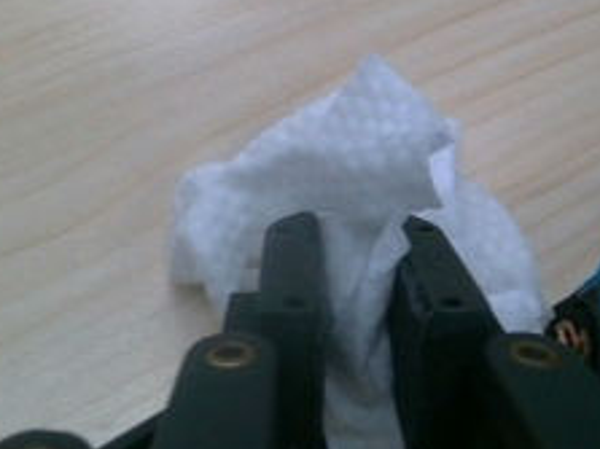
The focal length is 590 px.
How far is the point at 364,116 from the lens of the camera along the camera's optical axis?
9.1 cm

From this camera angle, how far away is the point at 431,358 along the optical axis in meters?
0.070

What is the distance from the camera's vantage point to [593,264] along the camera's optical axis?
5.26 inches

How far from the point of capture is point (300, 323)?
7.0cm

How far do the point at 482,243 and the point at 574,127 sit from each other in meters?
0.071

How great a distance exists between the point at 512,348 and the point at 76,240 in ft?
0.295

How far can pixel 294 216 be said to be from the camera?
0.092 metres

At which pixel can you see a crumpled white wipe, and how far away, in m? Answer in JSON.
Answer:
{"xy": [369, 159], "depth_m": 0.088}

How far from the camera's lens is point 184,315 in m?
0.117

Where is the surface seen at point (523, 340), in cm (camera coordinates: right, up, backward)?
(2.6, -1.4, -6.9)

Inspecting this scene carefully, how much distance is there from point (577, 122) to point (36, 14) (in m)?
0.141

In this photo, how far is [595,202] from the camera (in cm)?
14.1

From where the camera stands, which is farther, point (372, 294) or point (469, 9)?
point (469, 9)

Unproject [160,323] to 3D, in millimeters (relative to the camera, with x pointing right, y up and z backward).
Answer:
(-28, -20, -116)

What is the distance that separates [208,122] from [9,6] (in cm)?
6.1

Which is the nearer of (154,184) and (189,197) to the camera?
(189,197)

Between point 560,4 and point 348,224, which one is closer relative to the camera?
point 348,224

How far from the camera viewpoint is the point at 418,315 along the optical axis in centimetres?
7.2
